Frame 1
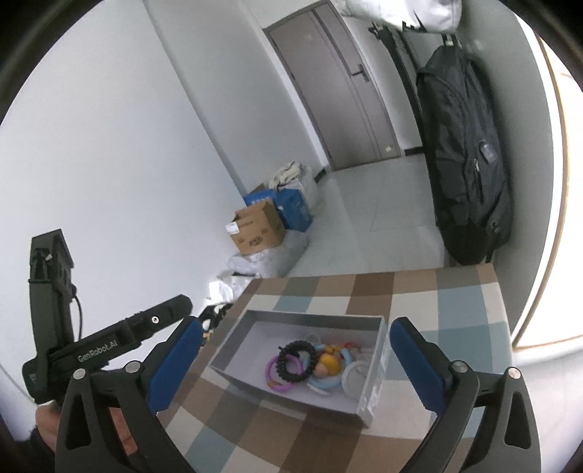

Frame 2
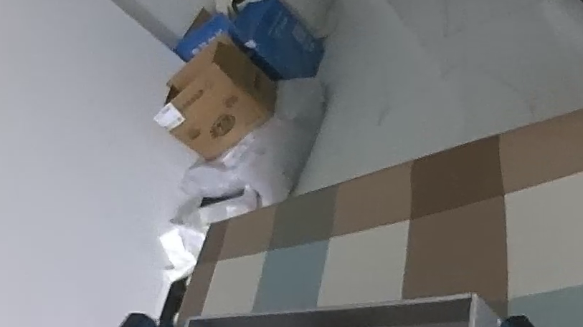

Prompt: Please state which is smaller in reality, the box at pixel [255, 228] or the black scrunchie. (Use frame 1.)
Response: black scrunchie

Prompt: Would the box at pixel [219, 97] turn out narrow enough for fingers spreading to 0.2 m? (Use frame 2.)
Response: No

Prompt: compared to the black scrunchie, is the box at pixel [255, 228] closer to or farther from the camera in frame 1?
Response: farther

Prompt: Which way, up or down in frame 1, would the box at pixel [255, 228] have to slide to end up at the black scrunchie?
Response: down

